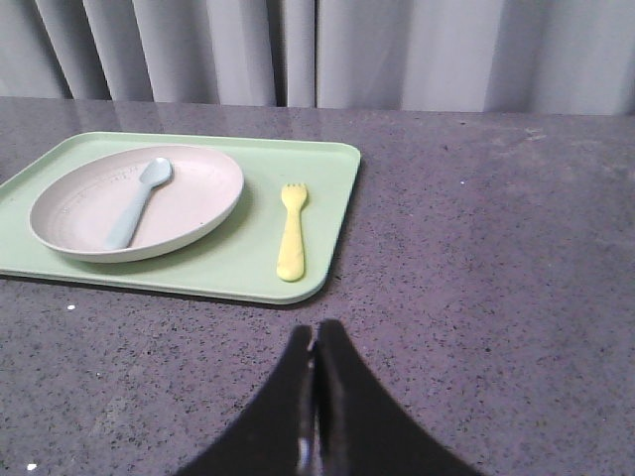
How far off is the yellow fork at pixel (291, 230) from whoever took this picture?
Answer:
44.5 centimetres
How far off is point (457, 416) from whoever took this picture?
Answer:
29.2 centimetres
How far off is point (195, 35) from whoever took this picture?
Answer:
72.0 centimetres
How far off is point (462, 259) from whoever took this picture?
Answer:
40.9 centimetres
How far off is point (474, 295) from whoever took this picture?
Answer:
37.3 centimetres
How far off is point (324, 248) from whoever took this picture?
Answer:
42.5 centimetres
